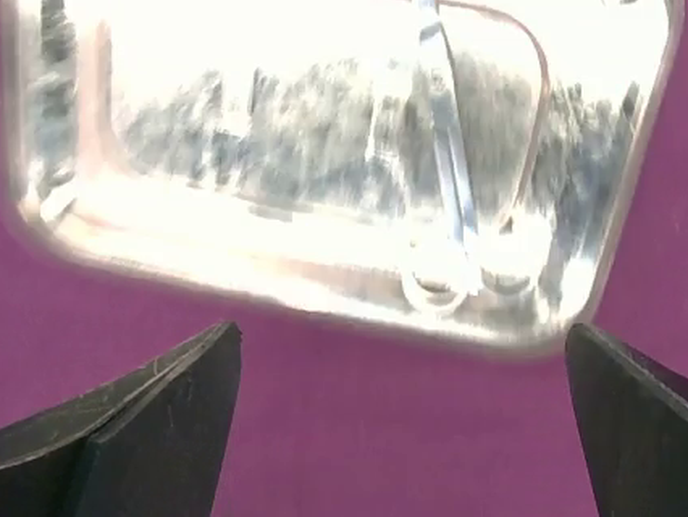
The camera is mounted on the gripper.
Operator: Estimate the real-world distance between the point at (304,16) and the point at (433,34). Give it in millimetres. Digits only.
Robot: 48
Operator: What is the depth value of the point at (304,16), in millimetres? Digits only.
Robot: 238
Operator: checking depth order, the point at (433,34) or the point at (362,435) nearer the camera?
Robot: point at (433,34)
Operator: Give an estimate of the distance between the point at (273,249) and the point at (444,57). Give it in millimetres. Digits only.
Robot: 104
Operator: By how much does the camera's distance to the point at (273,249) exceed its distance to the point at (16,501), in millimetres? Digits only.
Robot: 203
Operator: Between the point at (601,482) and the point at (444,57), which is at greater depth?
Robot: point at (444,57)
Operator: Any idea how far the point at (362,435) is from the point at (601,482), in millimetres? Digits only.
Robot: 183
